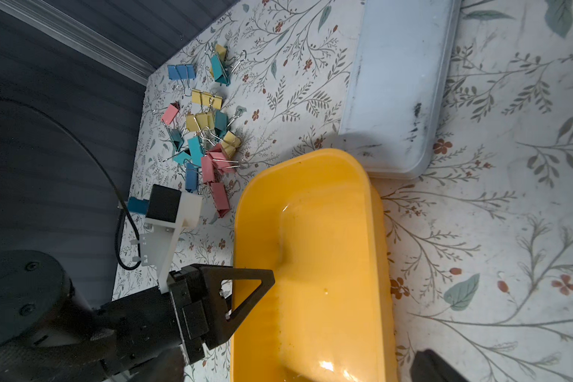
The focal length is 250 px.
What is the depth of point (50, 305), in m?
0.145
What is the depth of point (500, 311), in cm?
18.7
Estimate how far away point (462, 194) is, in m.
0.211
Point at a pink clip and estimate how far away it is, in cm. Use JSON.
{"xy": [218, 188], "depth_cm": 42.1}
